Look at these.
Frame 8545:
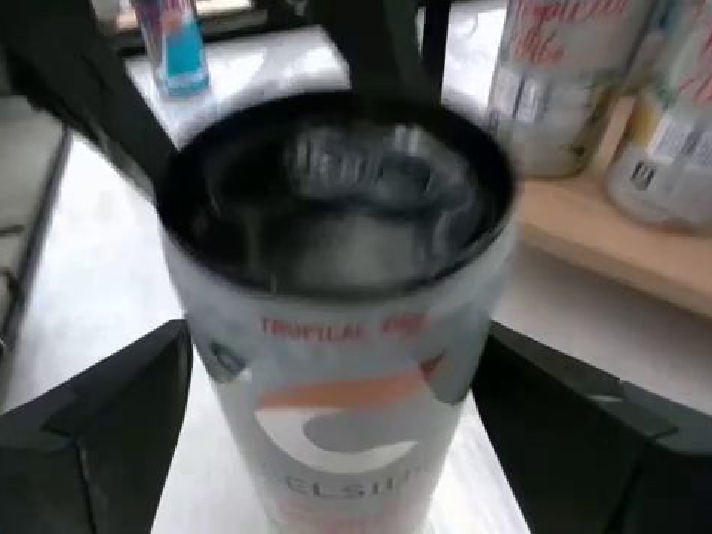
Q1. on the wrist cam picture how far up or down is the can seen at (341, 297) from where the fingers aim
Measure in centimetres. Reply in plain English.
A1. About 3.0 cm up.

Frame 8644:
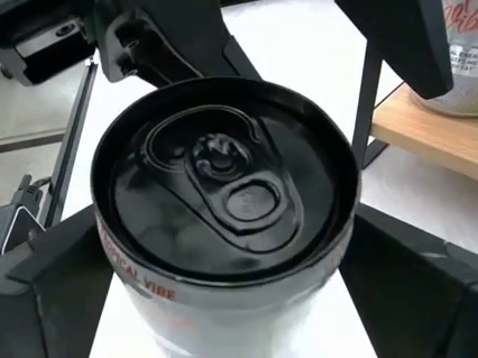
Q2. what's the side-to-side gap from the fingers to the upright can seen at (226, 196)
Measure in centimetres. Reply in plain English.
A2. Approximately 0.3 cm to the left.

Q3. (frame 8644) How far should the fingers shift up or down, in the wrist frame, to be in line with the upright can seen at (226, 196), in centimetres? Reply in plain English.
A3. 2.1 cm up in the wrist view.

